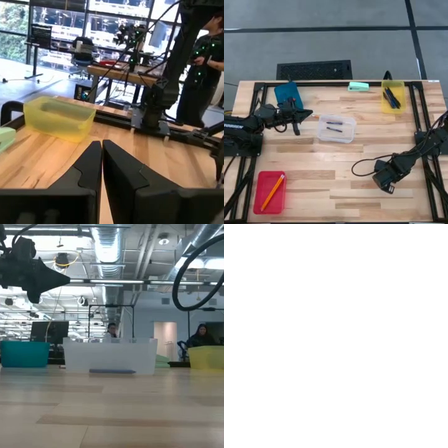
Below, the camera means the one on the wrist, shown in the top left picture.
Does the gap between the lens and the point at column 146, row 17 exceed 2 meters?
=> yes
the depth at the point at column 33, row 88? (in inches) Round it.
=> 140
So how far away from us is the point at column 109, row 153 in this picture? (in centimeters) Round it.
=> 9
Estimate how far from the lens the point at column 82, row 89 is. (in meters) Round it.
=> 2.66
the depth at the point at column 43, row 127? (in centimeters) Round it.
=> 53
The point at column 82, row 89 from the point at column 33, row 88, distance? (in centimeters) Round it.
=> 138
